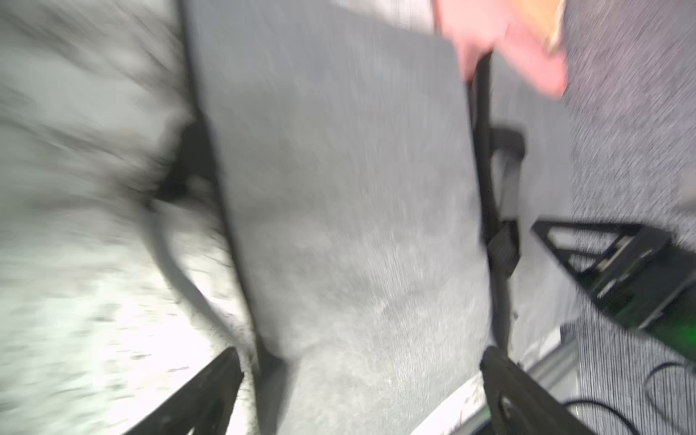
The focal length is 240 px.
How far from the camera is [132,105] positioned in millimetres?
162

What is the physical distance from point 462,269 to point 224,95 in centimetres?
24.6

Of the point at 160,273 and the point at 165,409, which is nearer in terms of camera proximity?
the point at 165,409

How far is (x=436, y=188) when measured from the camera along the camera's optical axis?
241 millimetres

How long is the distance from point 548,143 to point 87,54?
522mm

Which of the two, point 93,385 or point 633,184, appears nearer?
point 93,385

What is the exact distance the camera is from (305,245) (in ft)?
0.57

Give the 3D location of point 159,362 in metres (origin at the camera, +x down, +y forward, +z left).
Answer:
(0.090, 0.165, 0.132)

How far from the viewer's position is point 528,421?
0.07 meters

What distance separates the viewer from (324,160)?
18.3cm

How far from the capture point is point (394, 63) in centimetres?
21.8

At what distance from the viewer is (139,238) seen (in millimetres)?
162

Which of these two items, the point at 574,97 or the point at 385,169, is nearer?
the point at 385,169

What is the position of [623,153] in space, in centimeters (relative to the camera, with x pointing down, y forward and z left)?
(-11.7, 45.0, -50.0)

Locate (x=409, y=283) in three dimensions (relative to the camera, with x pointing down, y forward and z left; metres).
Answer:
(0.052, 0.213, -0.048)

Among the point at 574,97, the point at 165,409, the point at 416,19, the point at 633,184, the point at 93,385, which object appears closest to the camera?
the point at 165,409

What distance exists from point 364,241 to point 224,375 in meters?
0.13

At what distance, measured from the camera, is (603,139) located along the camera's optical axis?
0.47m

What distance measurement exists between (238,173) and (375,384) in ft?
0.58

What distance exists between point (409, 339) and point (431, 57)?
254 mm

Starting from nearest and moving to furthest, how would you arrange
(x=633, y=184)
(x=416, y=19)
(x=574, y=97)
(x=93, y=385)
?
1. (x=93, y=385)
2. (x=416, y=19)
3. (x=633, y=184)
4. (x=574, y=97)

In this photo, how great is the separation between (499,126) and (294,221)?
0.910 ft

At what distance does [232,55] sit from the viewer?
15.6 centimetres
